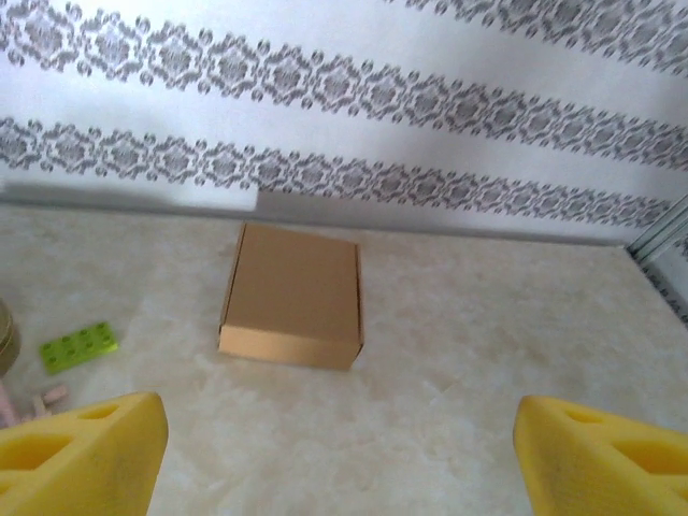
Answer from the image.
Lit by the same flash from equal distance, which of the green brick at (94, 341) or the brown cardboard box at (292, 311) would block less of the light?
The green brick.
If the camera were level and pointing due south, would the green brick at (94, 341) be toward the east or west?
East.
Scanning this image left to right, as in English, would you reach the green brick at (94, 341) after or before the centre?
Before.
